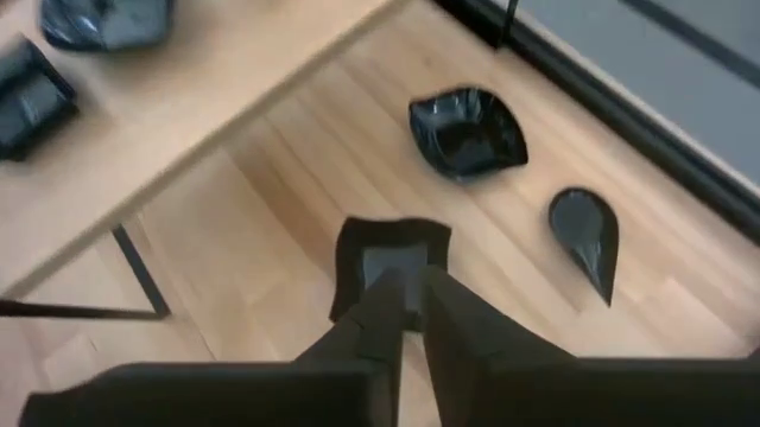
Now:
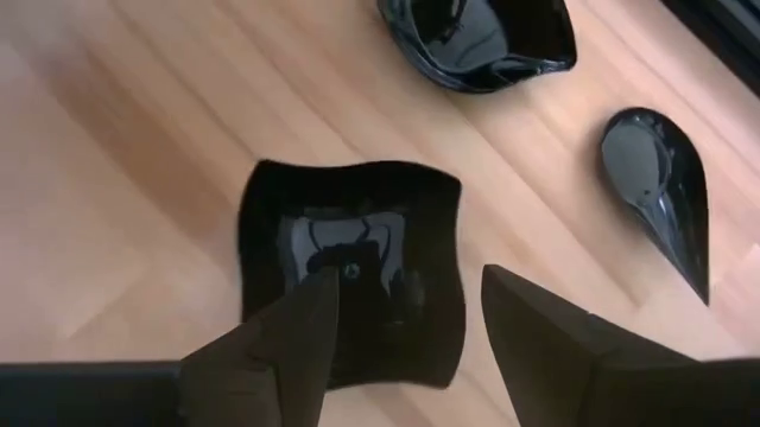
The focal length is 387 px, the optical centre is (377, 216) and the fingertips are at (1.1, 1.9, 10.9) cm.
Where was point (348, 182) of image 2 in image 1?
[394, 228]
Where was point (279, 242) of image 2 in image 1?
[357, 262]
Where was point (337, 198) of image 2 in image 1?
[387, 238]
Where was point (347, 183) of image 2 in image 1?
[393, 229]
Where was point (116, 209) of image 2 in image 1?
[276, 244]
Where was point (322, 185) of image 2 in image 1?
[379, 230]
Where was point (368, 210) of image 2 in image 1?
[404, 245]
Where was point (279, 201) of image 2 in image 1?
[358, 239]
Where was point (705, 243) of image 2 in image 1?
[616, 271]
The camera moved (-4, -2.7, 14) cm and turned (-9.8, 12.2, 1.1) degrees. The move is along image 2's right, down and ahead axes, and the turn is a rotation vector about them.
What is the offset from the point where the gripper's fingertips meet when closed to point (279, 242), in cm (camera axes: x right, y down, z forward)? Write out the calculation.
In image 1: (357, 262)
Lens distortion: small
With the camera's turn undone = (357, 262) rotated by (9.8, -12.2, -1.1) degrees = (273, 197)
Parallax in y = 197 - 242 = -45 px
Pixels from centre = 197 - 216 = -19 px
Depth = (focal length × move down - pixels from centre × move ahead) / parallax = (387 × (-2.7) - (-19) × 14) / (-45) = (-1044.9 - (-266)) / (-45) = -778.9 / (-45) = 17.3 cm
Right of the camera = (x - centre x) × depth / focal length = (279 - 377) × 17.3 / 387 = -4.4 cm
Down from the camera = (y - centre y) × depth / focal length = (242 - 216) × 17.3 / 387 = 1.2 cm
From the fingertips = (right, down, depth) - fingertips = (-4.4, 1.2, 17.3) - (1.1, 1.9, 10.9) = (-5.5, -0.7, 6.4) cm
Would closing now pinch that exact spot? no
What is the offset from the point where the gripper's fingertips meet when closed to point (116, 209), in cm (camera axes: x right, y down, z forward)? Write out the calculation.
In image 1: (276, 244)
Lens distortion: small
With the camera's turn undone = (276, 244) rotated by (9.8, -12.2, -1.1) degrees = (181, 180)
Parallax in x = 181 - 116 = 65 px
Pixels from centre = 181 - 377 = -196 px
Depth = (focal length × move right - pixels from centre × move ahead) / parallax = (387 × (-4) - (-196) × 14) / 65 = (-1548 - (-2744)) / 65 = 1196 / 65 = 18.4 cm
Right of the camera ≈ -12.6 cm
Down from the camera ≈ -0.3 cm
From the fingertips = (right, down, depth) - fingertips = (-12.6, -0.3, 18.4) - (1.1, 1.9, 10.9) = (-13.7, -2.2, 7.5) cm
Would closing now pinch that exact spot? no
